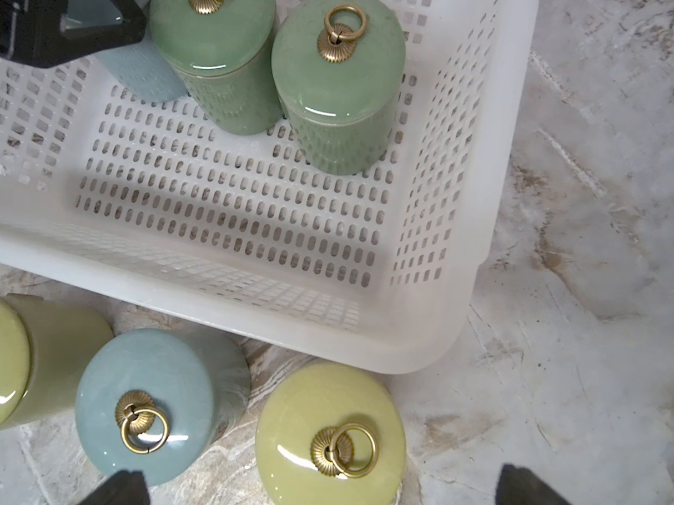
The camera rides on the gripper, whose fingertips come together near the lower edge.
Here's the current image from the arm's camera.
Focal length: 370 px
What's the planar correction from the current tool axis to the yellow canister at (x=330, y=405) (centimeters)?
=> right: 0.2 cm; down: 5.4 cm
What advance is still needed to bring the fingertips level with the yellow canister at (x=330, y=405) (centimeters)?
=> around 8.1 cm
